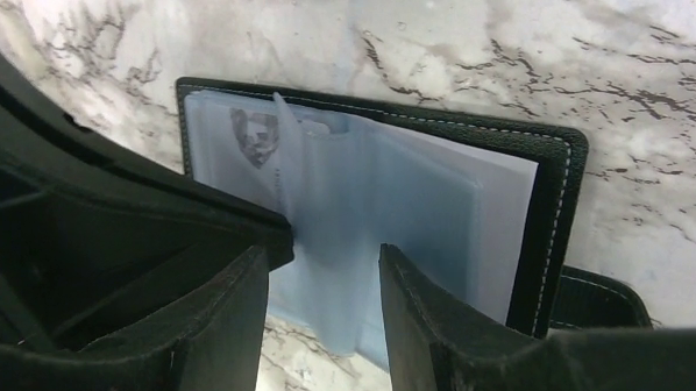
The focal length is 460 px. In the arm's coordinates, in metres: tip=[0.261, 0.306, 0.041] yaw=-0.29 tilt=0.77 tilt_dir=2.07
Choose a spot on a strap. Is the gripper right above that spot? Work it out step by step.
Strap: pixel (591, 300)
Going straight down, the gripper lands at: (352, 236)
Error right in the image ≈ 0.077 m
Error up in the image ≈ -0.004 m
Image right, in the arm's axes = (cos(yaw), sin(yaw)) = (cos(-0.29), sin(-0.29)) = (0.958, -0.286)
Image up, in the arm's axes = (-sin(yaw), cos(yaw)) = (0.286, 0.958)
Move = error right × image right + error up × image up = 0.077 × (0.958, -0.286) + (-0.004) × (0.286, 0.958) = (0.073, -0.026) m
Goal = tip + move = (0.261, 0.306) + (0.073, -0.026) = (0.334, 0.280) m
Length of the move = √(0.073² + (-0.026)²) = 0.077 m
Lined up (within 0.02 m)? 0.077 ≥ 0.02, so no
